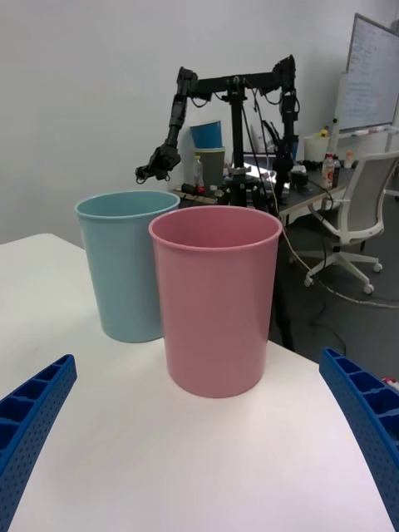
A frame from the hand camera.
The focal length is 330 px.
- If this photo were rotated 180 degrees, which side would the light blue bin at (125, 267) be on, left or right?
- Right
- Should a rope on the light blue bin at (125, 267) be pulled rightwards to centre it in the frame?
- Yes
